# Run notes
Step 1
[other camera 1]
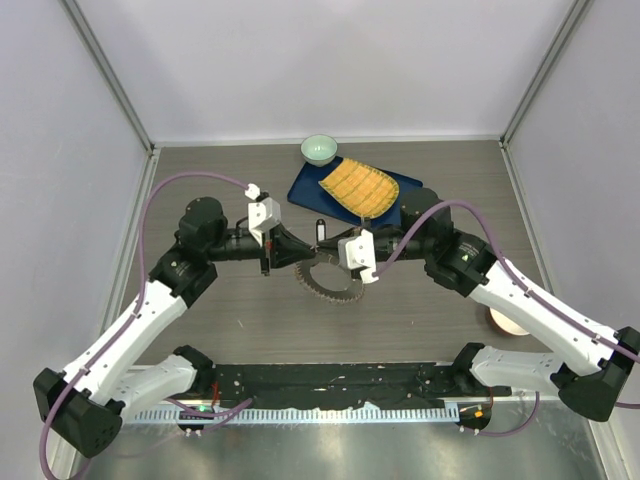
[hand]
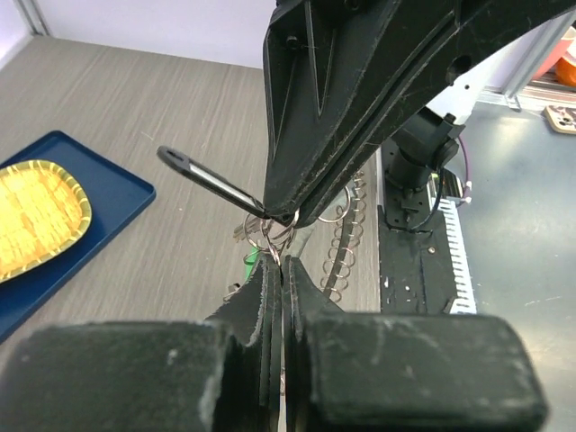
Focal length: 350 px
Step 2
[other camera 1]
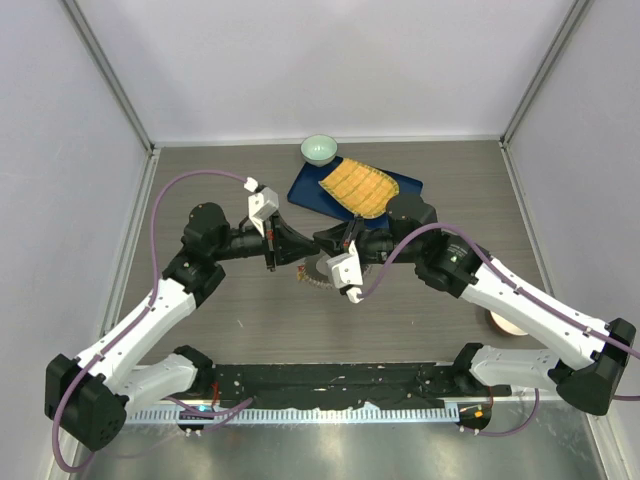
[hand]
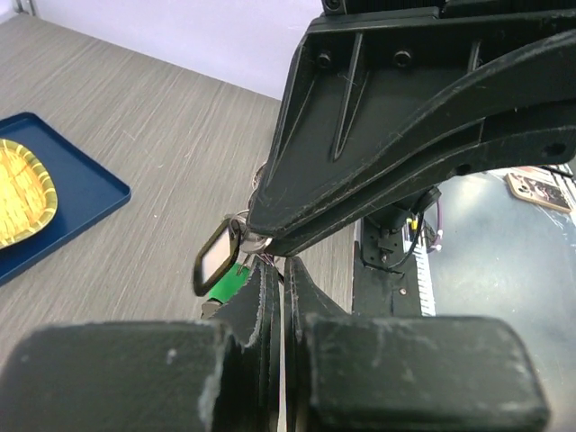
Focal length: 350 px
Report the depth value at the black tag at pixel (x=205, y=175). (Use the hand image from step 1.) ~0.119 m
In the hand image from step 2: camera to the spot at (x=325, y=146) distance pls ~0.120 m
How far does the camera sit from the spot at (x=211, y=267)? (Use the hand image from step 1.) ~0.462 m
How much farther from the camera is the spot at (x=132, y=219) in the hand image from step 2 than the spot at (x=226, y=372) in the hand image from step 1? 0.431 m
